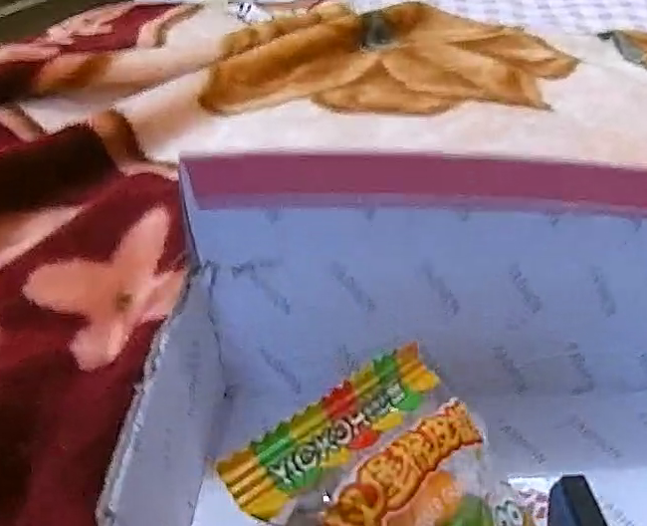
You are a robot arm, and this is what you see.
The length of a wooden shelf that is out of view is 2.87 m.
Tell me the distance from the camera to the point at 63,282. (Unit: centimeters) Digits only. 27.1
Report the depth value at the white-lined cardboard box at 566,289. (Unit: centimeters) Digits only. 18.2
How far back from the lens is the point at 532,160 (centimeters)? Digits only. 15.8
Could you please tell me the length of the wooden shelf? 2.87 m.
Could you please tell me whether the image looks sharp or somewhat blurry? Somewhat blurry.
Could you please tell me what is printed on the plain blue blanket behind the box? The blanket behind the box isn't plain blue; it is cream and dark red with a large floral pattern.
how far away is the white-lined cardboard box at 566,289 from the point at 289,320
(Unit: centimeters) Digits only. 9.0
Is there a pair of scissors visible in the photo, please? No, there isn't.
